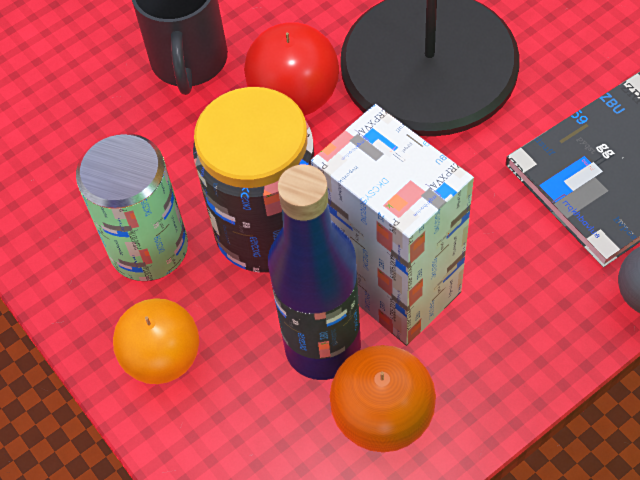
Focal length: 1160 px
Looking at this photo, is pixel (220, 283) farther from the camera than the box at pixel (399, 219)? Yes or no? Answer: Yes
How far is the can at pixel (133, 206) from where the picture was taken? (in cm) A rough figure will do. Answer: 84 cm
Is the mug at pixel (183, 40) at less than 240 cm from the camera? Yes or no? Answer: Yes
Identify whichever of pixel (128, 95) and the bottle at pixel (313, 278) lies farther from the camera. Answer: Pixel (128, 95)
